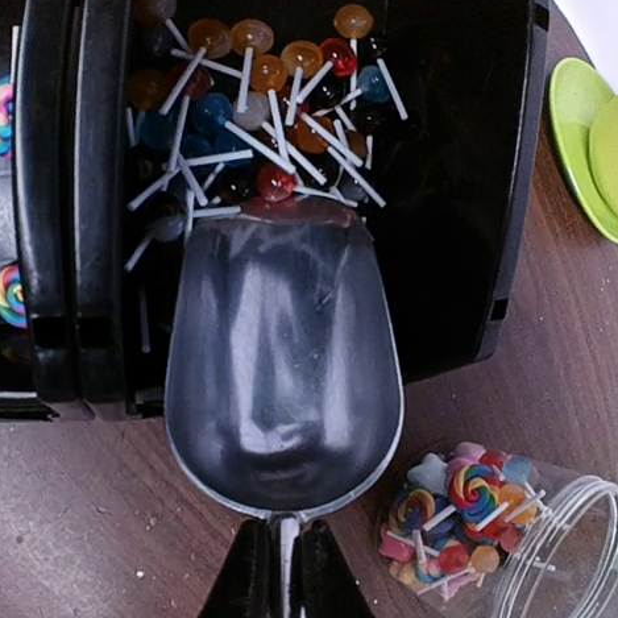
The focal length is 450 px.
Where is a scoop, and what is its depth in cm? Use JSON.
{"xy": [285, 394], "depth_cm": 10.8}
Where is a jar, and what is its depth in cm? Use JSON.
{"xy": [525, 538], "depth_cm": 12.7}
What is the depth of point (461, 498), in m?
0.171
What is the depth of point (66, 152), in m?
0.072
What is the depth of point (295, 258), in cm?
12.9
